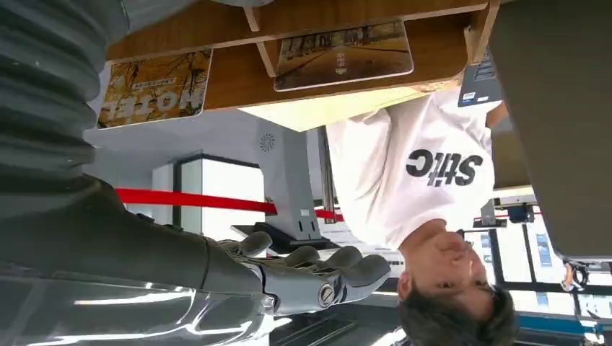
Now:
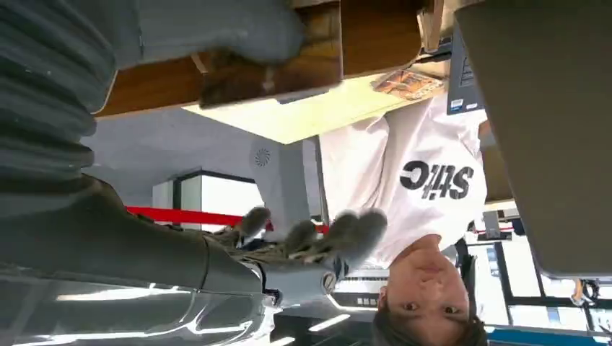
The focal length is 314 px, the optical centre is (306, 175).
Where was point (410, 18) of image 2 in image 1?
[456, 34]
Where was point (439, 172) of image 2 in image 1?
[444, 160]
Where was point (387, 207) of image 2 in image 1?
[392, 193]
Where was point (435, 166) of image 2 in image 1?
[439, 154]
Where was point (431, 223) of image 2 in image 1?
[437, 209]
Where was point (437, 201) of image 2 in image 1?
[443, 188]
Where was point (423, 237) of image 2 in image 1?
[429, 221]
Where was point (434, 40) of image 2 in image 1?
[478, 54]
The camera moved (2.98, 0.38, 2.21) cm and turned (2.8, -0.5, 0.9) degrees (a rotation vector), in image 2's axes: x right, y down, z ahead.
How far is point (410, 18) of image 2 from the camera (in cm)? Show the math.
Same point in image 1: (456, 34)
Lens distortion: small
With the camera's turn undone = (456, 34) rotated by (-2.8, 0.5, -0.9) degrees = (454, 49)
Parallax in x = 454 - 410 = 44 px
Pixels from centre = 454 - 306 = 148 px
Depth = (focal length · move right - pixels from centre · move ahead) / parallax = (314 · 2.98 - 148 · 2.21) / 44 = (935.72 - 327.08) / 44 = 608.64 / 44 = 13.8 cm
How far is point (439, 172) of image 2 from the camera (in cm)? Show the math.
Same point in image 1: (444, 160)
Lens distortion: small
With the camera's turn undone = (444, 160) rotated by (-2.8, 0.5, -0.9) degrees = (447, 173)
Parallax in x = 447 - 439 = 8 px, too small to triangulate
Depth ≈ 62.1 cm
